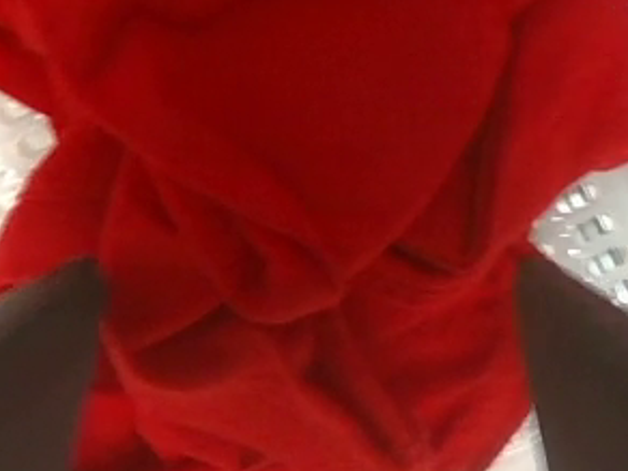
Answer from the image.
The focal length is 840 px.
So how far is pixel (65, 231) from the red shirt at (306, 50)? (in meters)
About 0.058 m apart.
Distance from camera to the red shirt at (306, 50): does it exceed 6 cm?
yes
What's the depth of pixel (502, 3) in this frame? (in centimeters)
Close to 14.2 cm.
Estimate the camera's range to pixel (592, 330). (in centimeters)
It's about 10.9 cm away.
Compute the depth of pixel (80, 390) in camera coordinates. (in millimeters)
Roughly 136 mm.
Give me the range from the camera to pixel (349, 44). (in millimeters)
About 138 mm from the camera.
